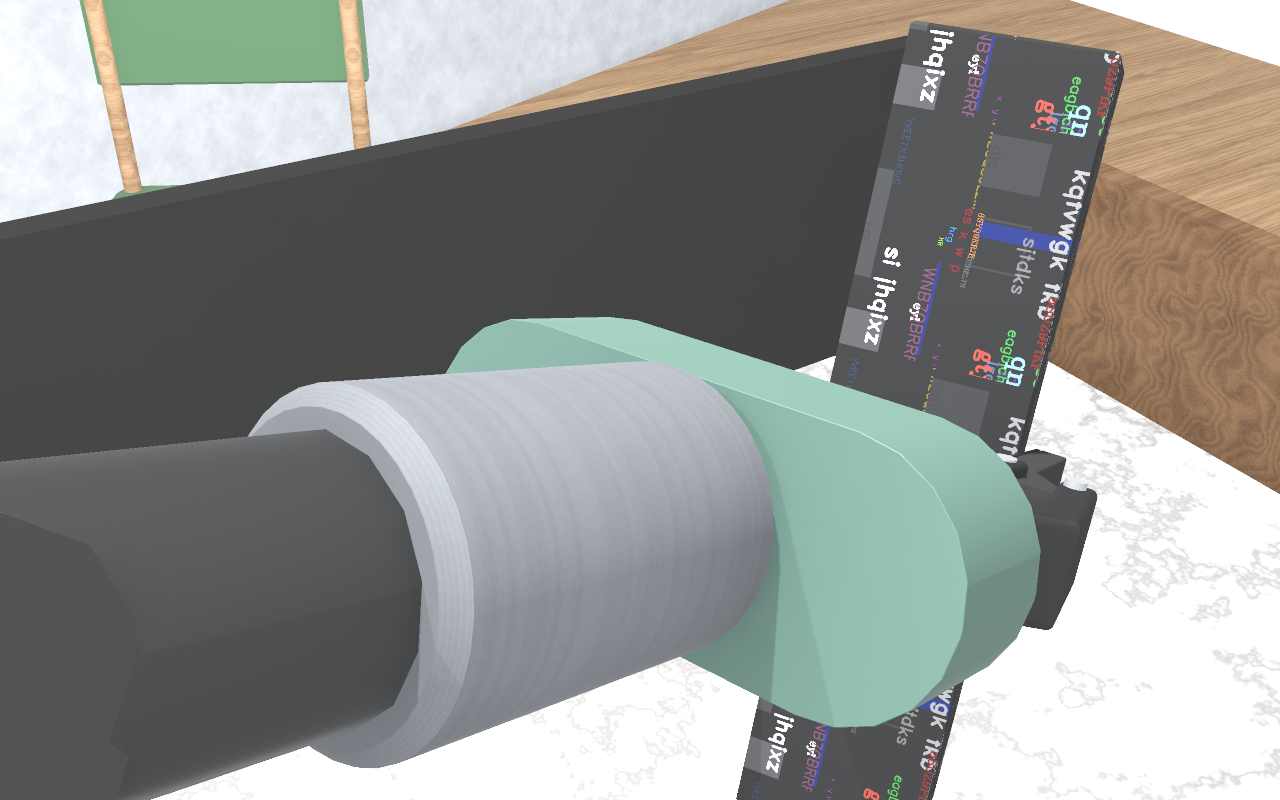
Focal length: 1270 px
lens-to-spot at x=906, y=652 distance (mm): 197
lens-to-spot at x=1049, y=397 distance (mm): 876
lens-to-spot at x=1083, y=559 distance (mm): 732
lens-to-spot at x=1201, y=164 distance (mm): 3499
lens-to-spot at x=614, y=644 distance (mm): 181
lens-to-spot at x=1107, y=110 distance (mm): 269
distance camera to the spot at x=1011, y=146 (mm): 274
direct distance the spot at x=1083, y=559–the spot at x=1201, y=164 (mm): 3143
